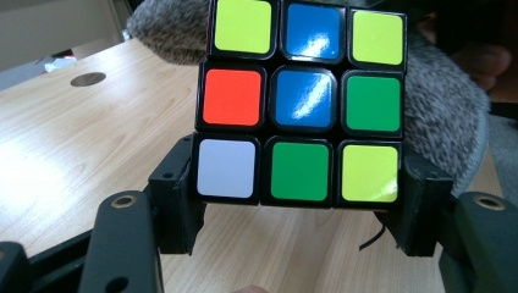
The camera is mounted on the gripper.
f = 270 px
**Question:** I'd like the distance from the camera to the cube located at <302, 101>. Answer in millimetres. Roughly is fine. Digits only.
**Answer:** 80

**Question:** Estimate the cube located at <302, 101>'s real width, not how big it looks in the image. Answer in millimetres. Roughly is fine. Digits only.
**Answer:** 20

